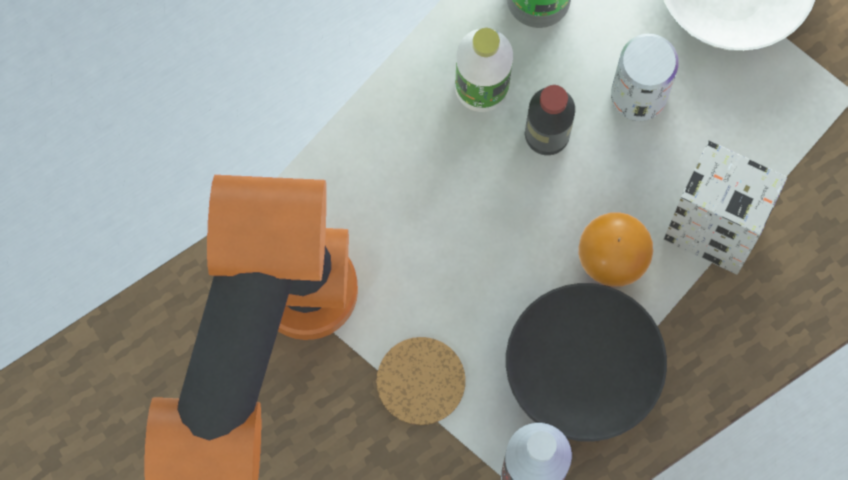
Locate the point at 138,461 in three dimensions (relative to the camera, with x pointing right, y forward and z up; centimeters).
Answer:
(-31.8, 254.3, -24.7)

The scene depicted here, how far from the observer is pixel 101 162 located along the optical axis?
3.595 m

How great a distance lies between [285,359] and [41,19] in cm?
127.1

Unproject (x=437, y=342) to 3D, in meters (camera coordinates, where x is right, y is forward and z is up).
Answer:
(0.015, 2.574, -0.115)

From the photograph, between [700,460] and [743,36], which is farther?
[700,460]

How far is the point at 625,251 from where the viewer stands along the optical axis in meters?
2.528

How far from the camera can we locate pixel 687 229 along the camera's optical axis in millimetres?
2530

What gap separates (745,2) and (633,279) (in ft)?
1.234

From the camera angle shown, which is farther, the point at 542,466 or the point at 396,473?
the point at 396,473

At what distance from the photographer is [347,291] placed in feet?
8.387

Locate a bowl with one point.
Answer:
[586,361]

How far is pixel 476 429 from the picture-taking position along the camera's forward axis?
255.3 cm

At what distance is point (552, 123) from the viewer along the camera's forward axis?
2.535 meters

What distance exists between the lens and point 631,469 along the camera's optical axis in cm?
254.4

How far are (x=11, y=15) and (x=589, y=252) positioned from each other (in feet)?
4.755

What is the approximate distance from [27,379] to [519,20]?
0.702m

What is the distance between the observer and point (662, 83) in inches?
99.59

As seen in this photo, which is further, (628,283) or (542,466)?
(628,283)

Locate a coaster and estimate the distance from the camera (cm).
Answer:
(421,380), 256.2 cm
